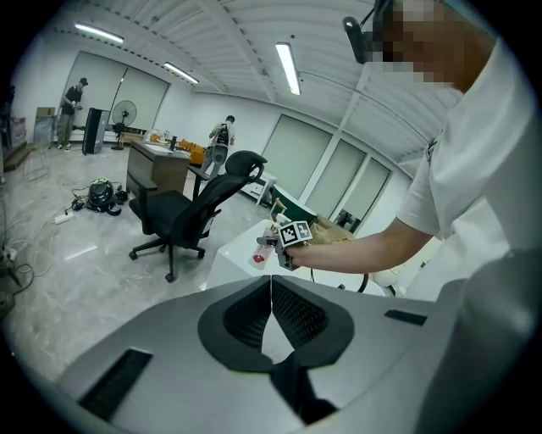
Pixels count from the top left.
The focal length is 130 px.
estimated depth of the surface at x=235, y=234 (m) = 1.7
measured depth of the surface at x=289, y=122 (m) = 3.0
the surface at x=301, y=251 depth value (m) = 0.4
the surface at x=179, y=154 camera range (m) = 1.2
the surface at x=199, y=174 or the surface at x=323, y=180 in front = surface at x=199, y=174
